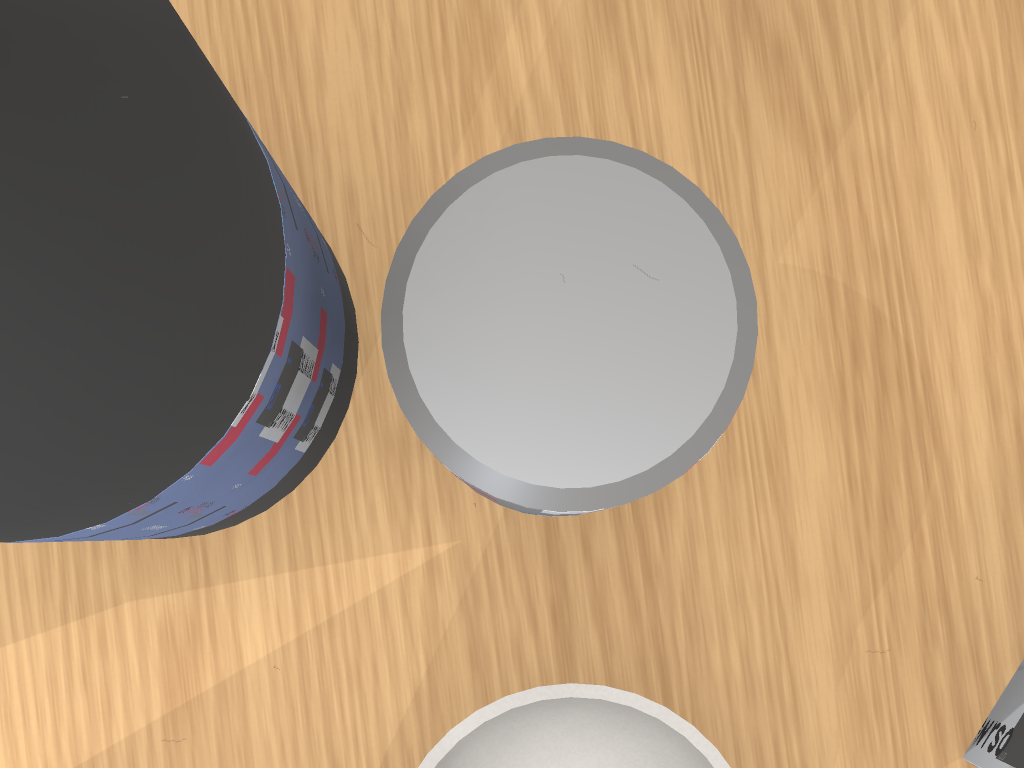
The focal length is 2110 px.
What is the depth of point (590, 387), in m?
0.364
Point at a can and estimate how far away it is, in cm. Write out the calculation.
Location: (569, 325)
Endpoints: (499, 150), (638, 498)
Size in pixels = √((638 - 499)² + (498 - 150)²) = 375 px
Actual size ≈ 6.5 cm
Distance from the camera = focal length · actual size / size in pixels = 2110 · 6.5 / 375 = 36.6 cm
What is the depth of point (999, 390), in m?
0.486
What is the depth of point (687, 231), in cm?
36.6
